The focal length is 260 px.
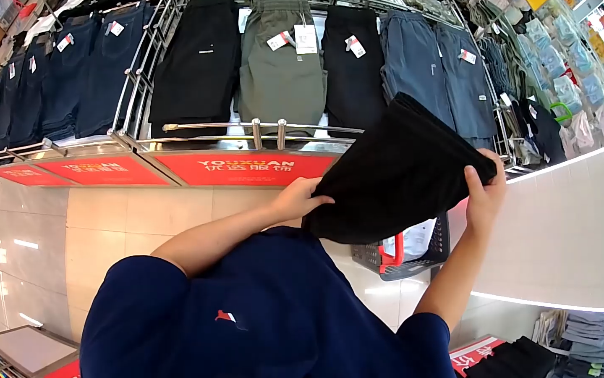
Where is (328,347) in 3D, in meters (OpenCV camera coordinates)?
(0.030, 0.168, 0.238)

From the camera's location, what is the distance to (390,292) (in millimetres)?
1511

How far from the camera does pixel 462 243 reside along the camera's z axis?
0.361 m

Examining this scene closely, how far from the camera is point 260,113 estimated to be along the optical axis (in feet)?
2.484

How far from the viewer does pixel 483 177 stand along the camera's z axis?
0.984 ft

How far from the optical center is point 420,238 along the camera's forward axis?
1.120m

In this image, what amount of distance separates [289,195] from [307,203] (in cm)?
4.2

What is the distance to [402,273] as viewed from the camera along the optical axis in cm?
101.2

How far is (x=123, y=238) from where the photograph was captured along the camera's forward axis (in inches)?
51.12

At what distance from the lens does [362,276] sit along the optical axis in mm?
1588

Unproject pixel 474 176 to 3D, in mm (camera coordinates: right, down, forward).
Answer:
(243, -21, 303)

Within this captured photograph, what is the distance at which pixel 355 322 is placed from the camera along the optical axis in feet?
1.040

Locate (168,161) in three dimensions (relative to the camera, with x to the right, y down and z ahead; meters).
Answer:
(-0.538, -0.118, 0.941)
